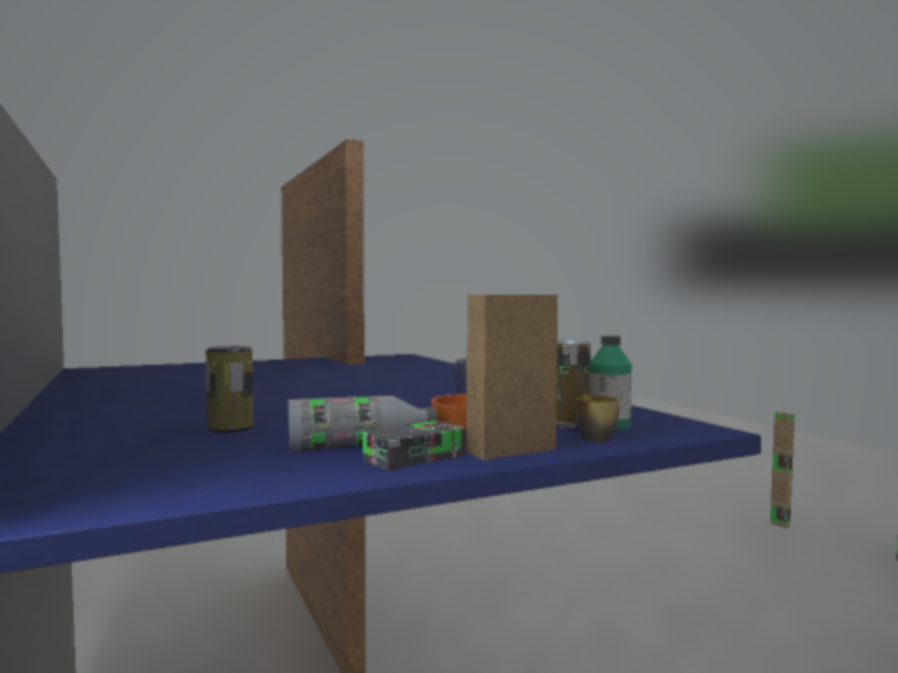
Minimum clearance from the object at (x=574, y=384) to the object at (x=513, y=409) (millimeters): 101
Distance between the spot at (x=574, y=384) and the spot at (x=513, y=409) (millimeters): 184
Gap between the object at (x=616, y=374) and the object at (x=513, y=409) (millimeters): 148
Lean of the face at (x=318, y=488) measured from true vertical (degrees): 88
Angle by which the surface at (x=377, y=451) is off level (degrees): 90
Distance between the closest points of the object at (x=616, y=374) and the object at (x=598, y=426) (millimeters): 42
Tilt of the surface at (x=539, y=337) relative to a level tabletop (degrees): 90
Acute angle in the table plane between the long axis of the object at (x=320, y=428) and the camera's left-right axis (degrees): 15
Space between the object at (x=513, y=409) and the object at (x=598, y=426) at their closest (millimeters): 61
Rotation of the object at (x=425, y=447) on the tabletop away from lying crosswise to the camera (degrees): 37
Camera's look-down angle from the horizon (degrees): 4
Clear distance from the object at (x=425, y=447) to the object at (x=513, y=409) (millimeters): 10
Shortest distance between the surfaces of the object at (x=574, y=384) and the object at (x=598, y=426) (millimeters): 25
